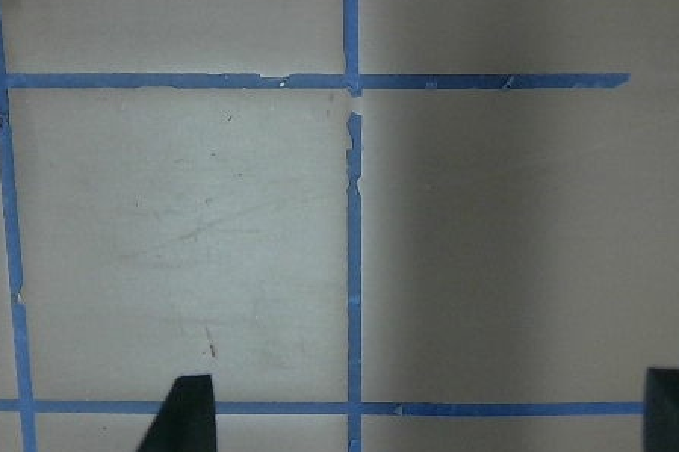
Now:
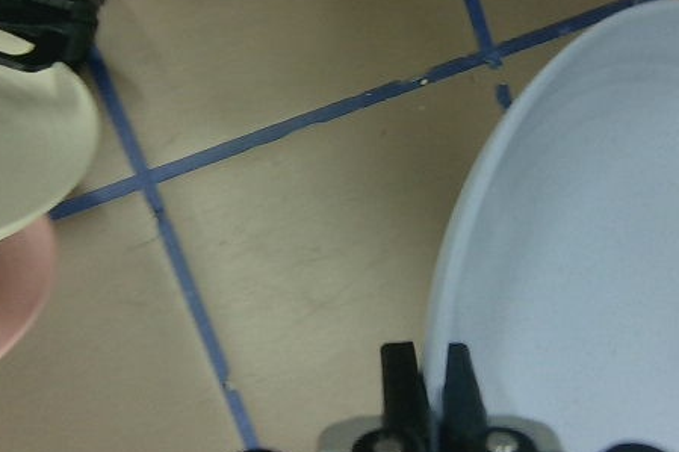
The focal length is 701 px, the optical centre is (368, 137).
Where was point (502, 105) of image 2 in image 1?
[351, 133]
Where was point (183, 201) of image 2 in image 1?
[27, 113]
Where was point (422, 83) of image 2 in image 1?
[280, 85]
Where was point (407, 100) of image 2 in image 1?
[261, 95]
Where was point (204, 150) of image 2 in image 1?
[60, 73]
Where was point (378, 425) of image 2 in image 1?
on the gripper
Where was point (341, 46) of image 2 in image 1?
[215, 23]
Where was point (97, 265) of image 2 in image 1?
out of view
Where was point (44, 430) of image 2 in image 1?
out of view
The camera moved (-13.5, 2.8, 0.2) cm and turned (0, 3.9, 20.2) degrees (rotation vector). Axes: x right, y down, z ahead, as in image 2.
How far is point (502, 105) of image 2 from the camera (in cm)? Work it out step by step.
In image 1: (351, 133)
Lens distortion: small
With the camera's turn undone = (351, 133) rotated by (0, -3.9, -20.2) degrees = (304, 147)
Parallax in x = 304 − 502 = -198 px
Pixels from centre = 304 − 368 = -64 px
Depth = (focal length × move right − pixels from centre × move ahead) / parallax = (701 × (-13.5) − (-64) × 0.2) / (-198) = (-9463.5 − (-12.8)) / (-198) = -9450.7 / (-198) = 47.7 cm
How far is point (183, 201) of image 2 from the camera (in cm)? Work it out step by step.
In image 1: (27, 113)
Lens distortion: small
With the camera's turn undone = (27, 113) rotated by (0, -3.9, -20.2) degrees = (-20, 244)
Parallax in x = -20 − 183 = -203 px
Pixels from centre = -20 − 368 = -388 px
Depth = (focal length × move right − pixels from centre × move ahead) / parallax = (701 × (-13.5) − (-388) × 0.2) / (-203) = (-9463.5 − (-77.6)) / (-203) = -9385.9 / (-203) = 46.2 cm
